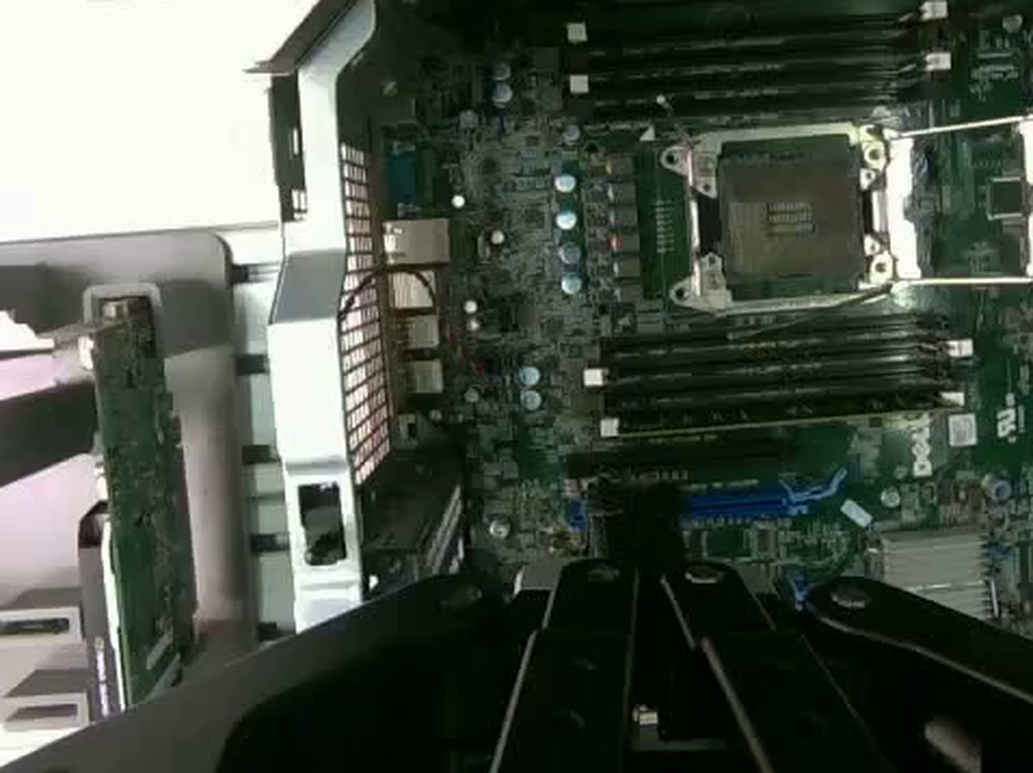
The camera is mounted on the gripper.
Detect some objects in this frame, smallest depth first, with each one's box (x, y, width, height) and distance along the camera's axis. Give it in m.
1. green expansion card: [80, 296, 114, 421]; 0.301 m
2. silver heatsink: [877, 529, 115, 91]; 0.354 m

